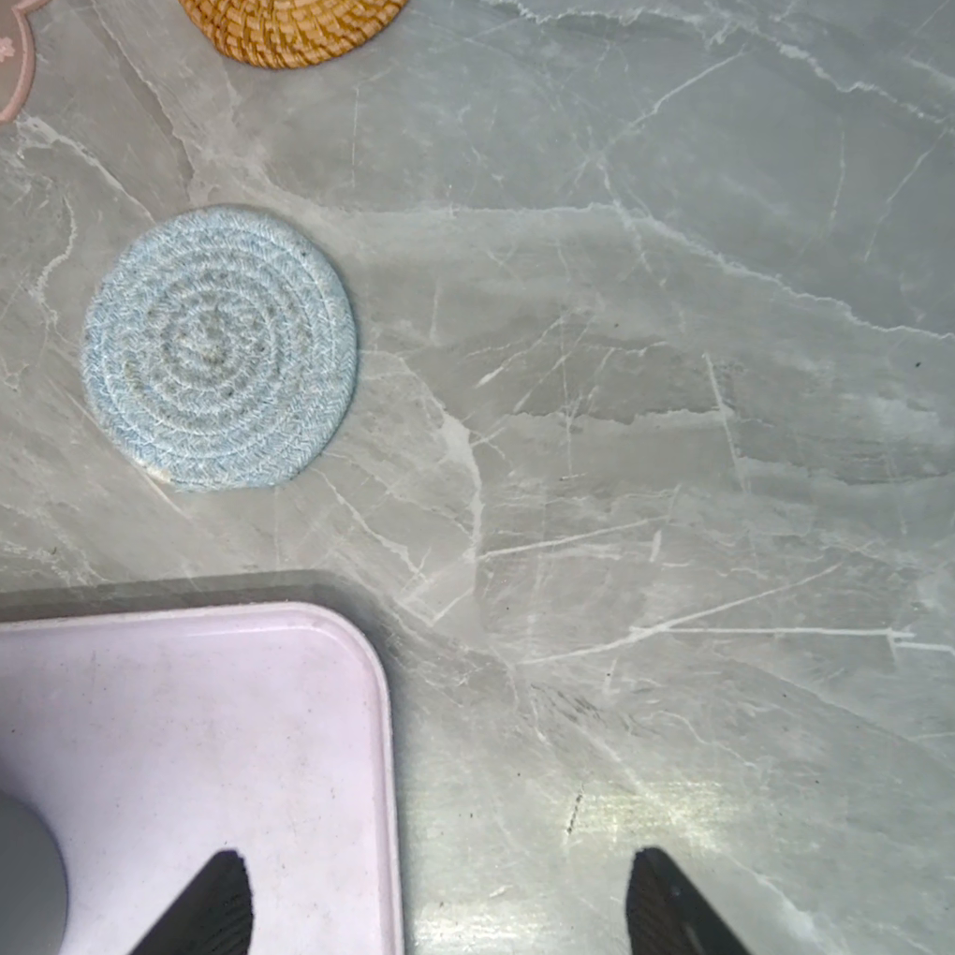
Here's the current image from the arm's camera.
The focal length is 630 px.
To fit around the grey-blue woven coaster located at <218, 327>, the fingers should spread 10.6 cm.
